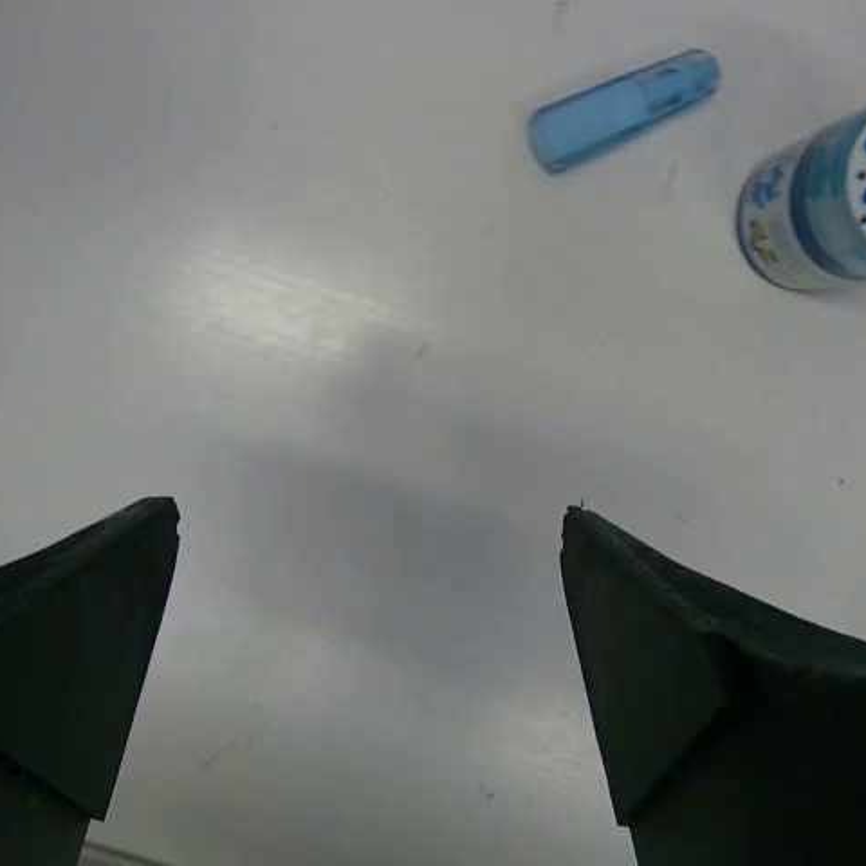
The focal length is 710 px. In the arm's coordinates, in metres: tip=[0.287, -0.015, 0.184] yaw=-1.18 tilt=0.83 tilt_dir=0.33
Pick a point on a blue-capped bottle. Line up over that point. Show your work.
Blue-capped bottle: at (865, 202)
Going straight down, the gripper lands at: (357, 457)
Gap right in the image ≈ 0.178 m
Gap up in the image ≈ 0.095 m
Image right, in the arm's axes = (cos(yaw), sin(yaw)) = (cos(-1.18), sin(-1.18)) = (0.381, -0.925)
Image up, in the arm's axes = (-sin(yaw), cos(yaw)) = (0.925, 0.381)
Move = gap right × image right + gap up × image up = 0.178 × (0.381, -0.925) + 0.095 × (0.925, 0.381) = (0.156, -0.128) m
New position = tip + move = (0.287, -0.015) + (0.156, -0.128) = (0.443, -0.143) m
Distance to move = √(0.156² + (-0.128)²) = 0.202 m
Lined up to begin with (within 0.02 m)? 0.202 ≥ 0.02, so no
